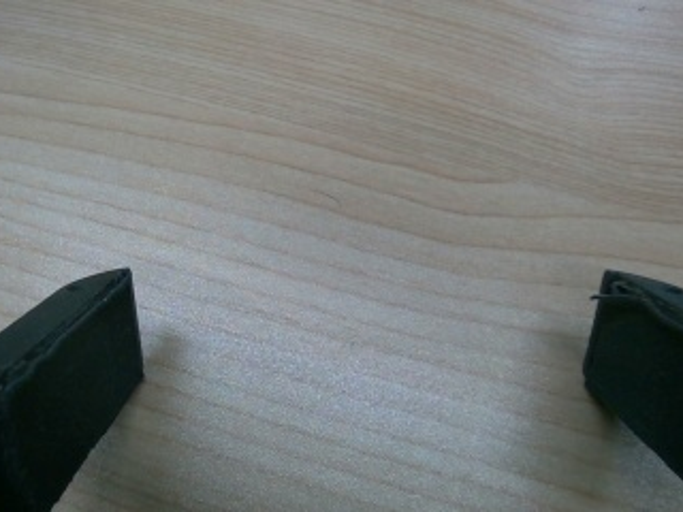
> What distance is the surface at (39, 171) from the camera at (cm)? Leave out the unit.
12
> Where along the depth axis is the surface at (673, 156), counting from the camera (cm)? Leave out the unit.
12
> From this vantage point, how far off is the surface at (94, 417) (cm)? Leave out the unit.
7
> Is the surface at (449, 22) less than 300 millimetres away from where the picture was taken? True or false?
True
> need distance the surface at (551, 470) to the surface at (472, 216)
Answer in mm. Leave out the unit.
56
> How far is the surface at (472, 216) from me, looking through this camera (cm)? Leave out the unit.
11
